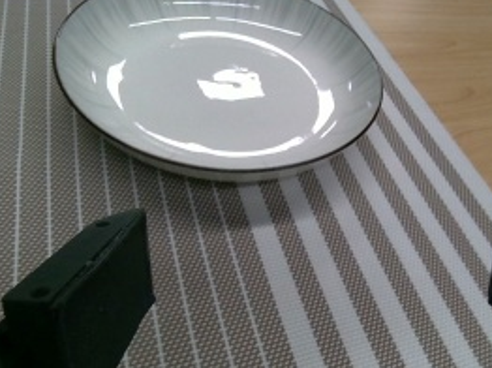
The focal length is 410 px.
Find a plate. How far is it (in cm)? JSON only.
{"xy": [222, 79], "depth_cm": 26.1}
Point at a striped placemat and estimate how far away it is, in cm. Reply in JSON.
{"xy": [322, 325], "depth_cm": 17.6}
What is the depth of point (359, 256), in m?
0.201
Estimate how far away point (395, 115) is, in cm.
27.3
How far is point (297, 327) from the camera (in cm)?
17.4
